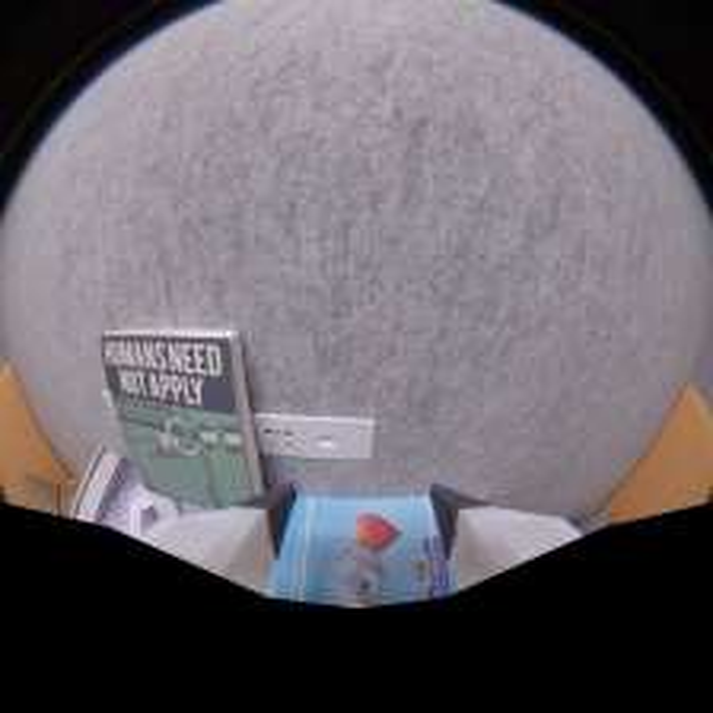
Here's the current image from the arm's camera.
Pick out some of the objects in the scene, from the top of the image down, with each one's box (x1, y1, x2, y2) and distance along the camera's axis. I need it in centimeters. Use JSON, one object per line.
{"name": "green book", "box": [102, 331, 264, 509], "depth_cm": 16.5}
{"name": "white power outlet", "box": [255, 414, 376, 458], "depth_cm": 21.6}

